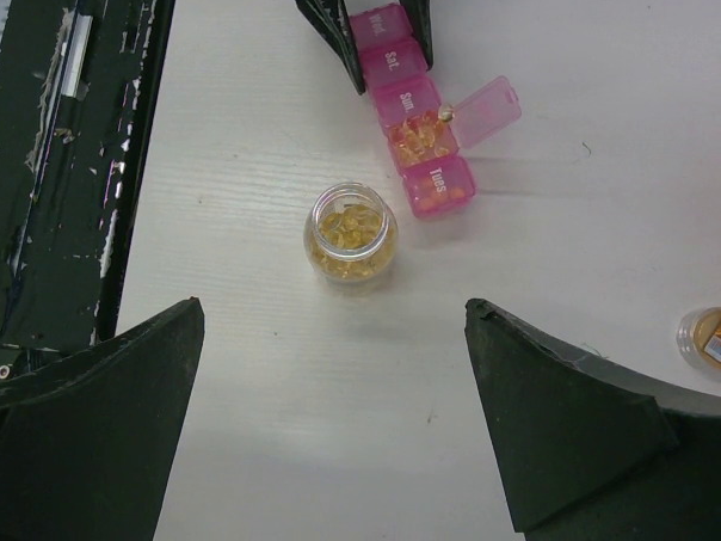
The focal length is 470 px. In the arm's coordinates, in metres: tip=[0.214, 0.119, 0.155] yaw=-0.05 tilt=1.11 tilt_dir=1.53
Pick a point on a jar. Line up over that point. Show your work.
Jar: pixel (698, 337)
Going straight down, the gripper lands at: (341, 334)
Error right in the picture ≈ 0.212 m
Error up in the picture ≈ -0.004 m
Picture right, in the arm's axes = (cos(yaw), sin(yaw)) = (cos(-0.05), sin(-0.05)) = (0.999, -0.050)
Picture up, in the arm's axes = (-sin(yaw), cos(yaw)) = (0.050, 0.999)
Move = error right × picture right + error up × picture up = 0.212 × (0.999, -0.050) + (-0.004) × (0.050, 0.999) = (0.212, -0.015) m
Target = tip + move = (0.214, 0.119) + (0.212, -0.015) = (0.426, 0.104) m
Length of the move = √(0.212² + (-0.015)²) = 0.213 m
Lined up before moving (within 0.02 m)? 0.213 ≥ 0.02, so no
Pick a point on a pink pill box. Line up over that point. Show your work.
Pink pill box: pixel (425, 129)
Going straight down, the gripper lands at: (341, 334)
Error right in the picture ≈ 0.052 m
Error up in the picture ≈ 0.121 m
Picture right, in the arm's axes = (cos(yaw), sin(yaw)) = (cos(-0.05), sin(-0.05)) = (0.999, -0.050)
Picture up, in the arm's axes = (-sin(yaw), cos(yaw)) = (0.050, 0.999)
Move = error right × picture right + error up × picture up = 0.052 × (0.999, -0.050) + 0.121 × (0.050, 0.999) = (0.058, 0.118) m
Target = tip + move = (0.214, 0.119) + (0.058, 0.118) = (0.272, 0.237) m
Length of the move = √(0.058² + 0.118²) = 0.131 m
Lined up before moving (within 0.02 m)? 0.131 ≥ 0.02, so no
